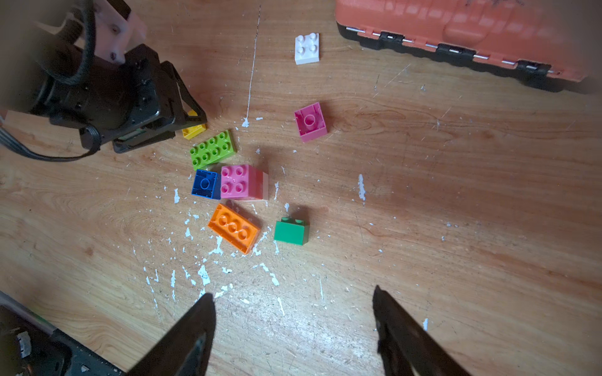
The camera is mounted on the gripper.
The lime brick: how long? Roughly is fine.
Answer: 0.06 m.
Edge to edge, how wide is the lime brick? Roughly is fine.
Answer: 0.03 m.
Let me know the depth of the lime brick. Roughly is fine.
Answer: 0.29 m.
